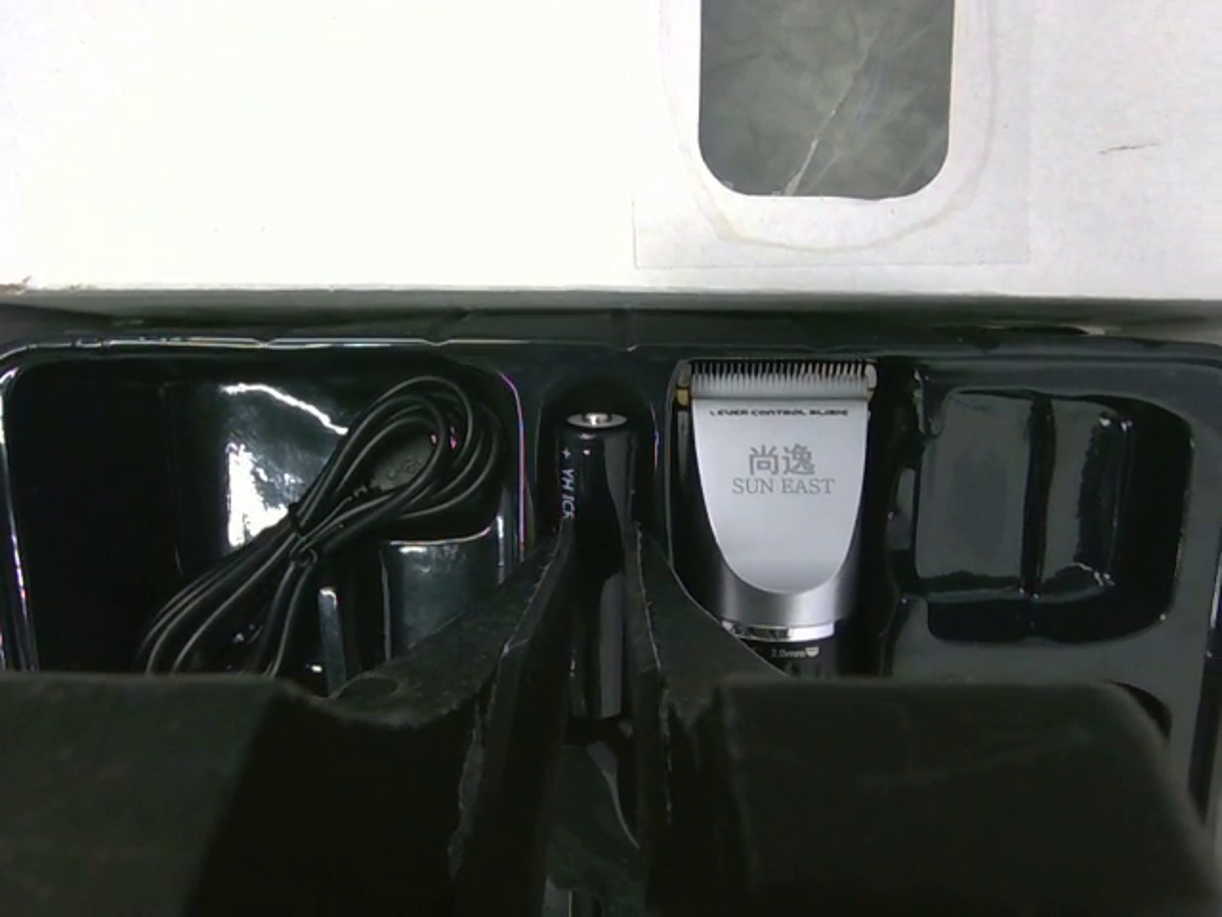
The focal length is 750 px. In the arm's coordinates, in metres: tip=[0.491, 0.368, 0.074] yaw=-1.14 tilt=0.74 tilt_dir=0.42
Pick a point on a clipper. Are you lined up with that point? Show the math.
Clipper: at (774, 430)
Going straight down, the gripper lands at: (598, 545)
Offset right in the image ≈ 0.037 m
Offset up in the image ≈ 0.021 m
Image right, in the arm's axes = (cos(yaw), sin(yaw)) = (cos(-1.14), sin(-1.14)) = (0.418, -0.909)
Image up, in the arm's axes = (-sin(yaw), cos(yaw)) = (0.909, 0.418)
Move = offset right · image right + offset up · image up = 0.037 · (0.418, -0.909) + 0.021 · (0.909, 0.418) = (0.035, -0.025) m
Goal = tip + move = (0.491, 0.368) + (0.035, -0.025) = (0.526, 0.343) m
Distance to move = √(0.035² + (-0.025)²) = 0.043 m
Lined up (within 0.02 m)? 0.043 ≥ 0.02, so no
